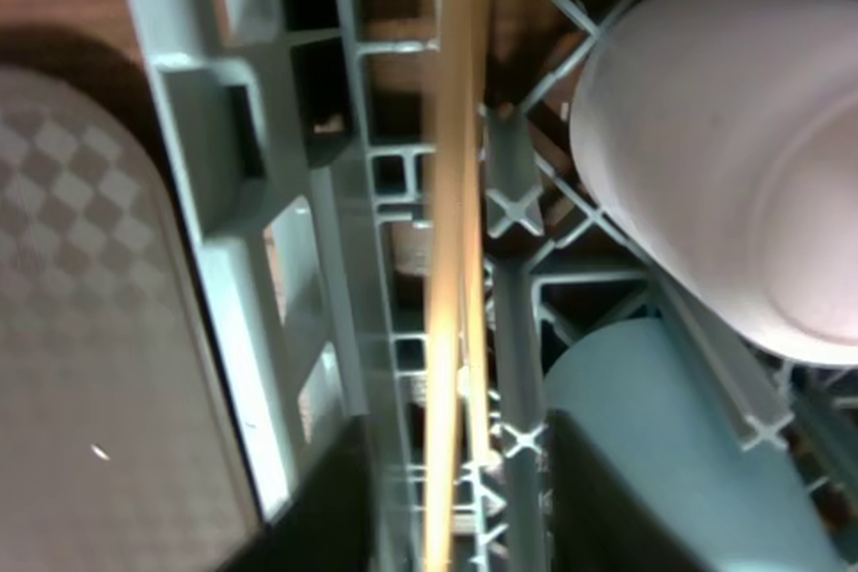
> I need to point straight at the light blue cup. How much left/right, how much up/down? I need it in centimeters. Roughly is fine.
right by 6 / down by 3
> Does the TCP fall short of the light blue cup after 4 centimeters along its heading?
No
